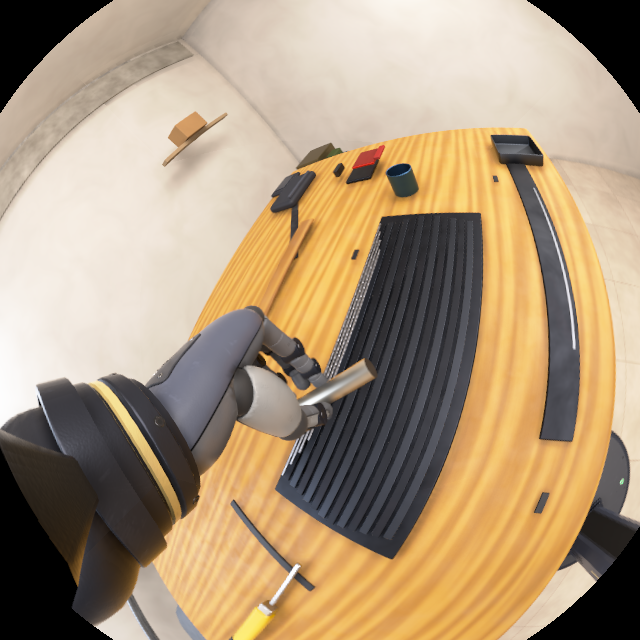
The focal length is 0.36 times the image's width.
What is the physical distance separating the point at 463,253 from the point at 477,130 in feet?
2.057

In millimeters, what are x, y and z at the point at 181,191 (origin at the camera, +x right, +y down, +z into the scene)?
(-1103, -1024, 1396)

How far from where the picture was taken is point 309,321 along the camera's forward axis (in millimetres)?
455

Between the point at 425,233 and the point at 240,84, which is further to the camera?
the point at 240,84

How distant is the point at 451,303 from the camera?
298 millimetres

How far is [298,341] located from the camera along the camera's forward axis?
176 millimetres

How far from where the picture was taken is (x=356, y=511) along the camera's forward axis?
229 mm

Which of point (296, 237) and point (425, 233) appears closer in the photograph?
point (425, 233)

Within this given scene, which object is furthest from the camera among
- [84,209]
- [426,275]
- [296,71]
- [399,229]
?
[296,71]

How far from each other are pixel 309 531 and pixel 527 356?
408mm

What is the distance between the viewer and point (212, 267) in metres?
1.751

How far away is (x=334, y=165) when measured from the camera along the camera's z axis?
783mm

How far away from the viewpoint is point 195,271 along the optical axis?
5.367 ft

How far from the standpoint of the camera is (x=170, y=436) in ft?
0.166

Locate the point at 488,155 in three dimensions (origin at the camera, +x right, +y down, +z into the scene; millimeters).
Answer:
(458, -447, 388)

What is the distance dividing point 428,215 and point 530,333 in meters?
0.291

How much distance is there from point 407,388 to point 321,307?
0.237 metres

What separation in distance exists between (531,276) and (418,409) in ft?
0.902

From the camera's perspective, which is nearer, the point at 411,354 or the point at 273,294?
the point at 411,354

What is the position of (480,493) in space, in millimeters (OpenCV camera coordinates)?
(195, 211, 173)

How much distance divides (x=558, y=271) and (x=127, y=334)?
2051 millimetres

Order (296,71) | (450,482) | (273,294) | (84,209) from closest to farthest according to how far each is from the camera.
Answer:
(450,482), (273,294), (84,209), (296,71)

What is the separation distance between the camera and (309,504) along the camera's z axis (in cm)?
26.4
